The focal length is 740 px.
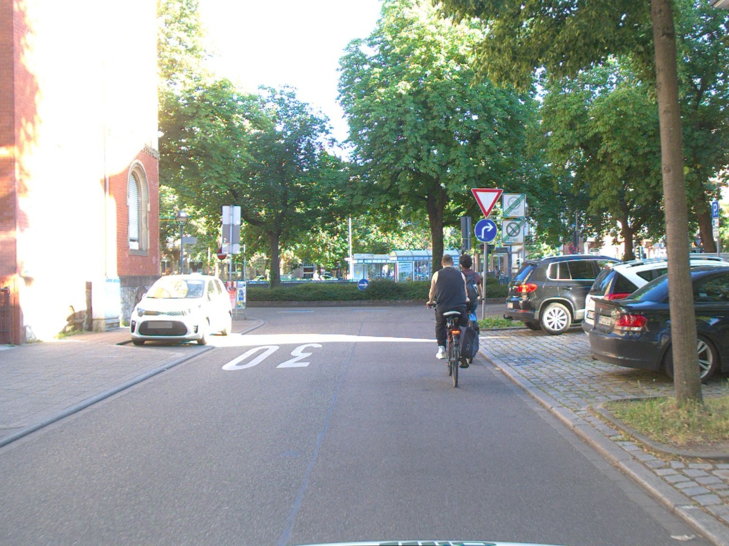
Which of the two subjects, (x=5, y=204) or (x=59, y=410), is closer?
(x=59, y=410)

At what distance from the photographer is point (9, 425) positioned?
7.95 meters

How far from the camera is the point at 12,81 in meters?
15.7

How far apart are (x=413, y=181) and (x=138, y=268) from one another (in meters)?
17.8

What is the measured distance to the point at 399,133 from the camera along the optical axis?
38.4 meters

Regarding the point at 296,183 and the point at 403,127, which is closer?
the point at 403,127

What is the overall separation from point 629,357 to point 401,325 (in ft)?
40.1

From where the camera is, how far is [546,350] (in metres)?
13.2

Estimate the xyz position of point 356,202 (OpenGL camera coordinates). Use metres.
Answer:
(-0.37, 3.19, -34.66)

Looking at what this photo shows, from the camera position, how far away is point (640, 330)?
9008 mm

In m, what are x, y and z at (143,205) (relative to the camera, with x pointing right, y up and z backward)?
(-7.05, 2.05, -23.88)

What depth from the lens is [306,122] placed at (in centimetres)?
3674

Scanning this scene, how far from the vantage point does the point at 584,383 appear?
9.42 m

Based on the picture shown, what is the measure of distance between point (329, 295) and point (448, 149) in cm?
906

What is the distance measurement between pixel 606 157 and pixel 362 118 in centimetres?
1556

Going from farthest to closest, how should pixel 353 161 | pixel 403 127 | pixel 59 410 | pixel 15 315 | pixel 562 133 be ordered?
pixel 353 161, pixel 403 127, pixel 562 133, pixel 15 315, pixel 59 410

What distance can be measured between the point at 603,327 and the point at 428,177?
2661 cm

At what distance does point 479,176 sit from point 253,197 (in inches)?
443

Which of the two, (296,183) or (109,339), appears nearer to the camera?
(109,339)

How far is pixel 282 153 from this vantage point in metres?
36.3

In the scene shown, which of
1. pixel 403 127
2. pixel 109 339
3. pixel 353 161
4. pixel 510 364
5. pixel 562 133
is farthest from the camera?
pixel 353 161

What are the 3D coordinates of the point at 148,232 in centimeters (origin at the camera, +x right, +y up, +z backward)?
(-692, 125, -2396)

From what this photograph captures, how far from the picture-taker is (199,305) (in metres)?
16.2
